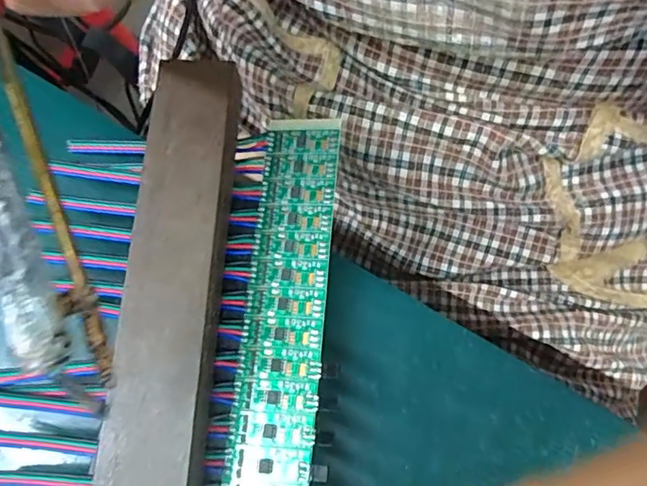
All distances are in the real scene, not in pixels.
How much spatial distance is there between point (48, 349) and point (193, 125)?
109 mm

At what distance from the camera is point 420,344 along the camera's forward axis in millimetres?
221

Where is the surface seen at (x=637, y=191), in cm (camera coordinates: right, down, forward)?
(16.8, -2.7, 26.9)

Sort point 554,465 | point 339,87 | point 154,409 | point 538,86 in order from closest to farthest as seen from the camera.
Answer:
point 154,409 < point 554,465 < point 538,86 < point 339,87

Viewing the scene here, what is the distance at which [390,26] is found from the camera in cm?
21.2

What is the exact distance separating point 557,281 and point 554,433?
0.429 ft

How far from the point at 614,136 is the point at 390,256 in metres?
0.14

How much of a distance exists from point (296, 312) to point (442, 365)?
66 millimetres

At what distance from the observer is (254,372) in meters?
0.20

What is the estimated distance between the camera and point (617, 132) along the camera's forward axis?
253 mm

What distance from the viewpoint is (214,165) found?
211 millimetres

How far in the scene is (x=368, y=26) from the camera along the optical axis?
0.723 feet

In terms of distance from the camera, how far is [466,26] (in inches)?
7.86

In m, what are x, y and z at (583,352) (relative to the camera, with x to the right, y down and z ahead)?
(0.152, 0.064, 0.293)

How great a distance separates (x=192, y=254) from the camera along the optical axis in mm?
200

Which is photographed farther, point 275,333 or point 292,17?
point 292,17

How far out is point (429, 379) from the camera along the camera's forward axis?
8.48 inches

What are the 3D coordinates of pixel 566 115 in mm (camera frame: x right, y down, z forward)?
(120, -63, 253)

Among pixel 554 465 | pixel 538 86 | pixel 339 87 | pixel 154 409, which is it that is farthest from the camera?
pixel 339 87

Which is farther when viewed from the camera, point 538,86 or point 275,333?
point 538,86

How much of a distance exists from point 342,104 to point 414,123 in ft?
0.13

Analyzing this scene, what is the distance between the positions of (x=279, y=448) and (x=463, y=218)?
0.17 meters
